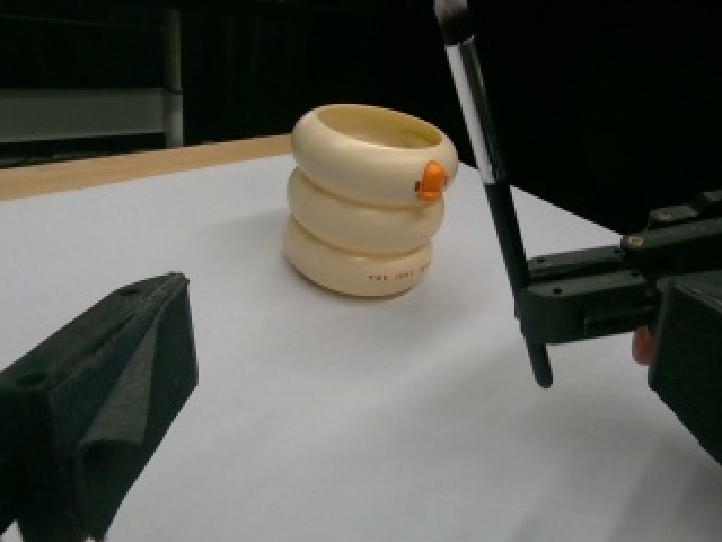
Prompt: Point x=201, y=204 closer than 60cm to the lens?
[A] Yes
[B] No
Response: A

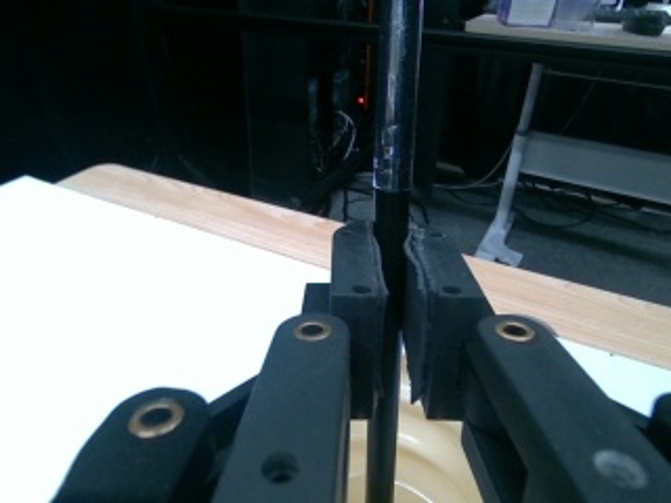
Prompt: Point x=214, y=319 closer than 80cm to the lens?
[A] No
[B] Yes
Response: B

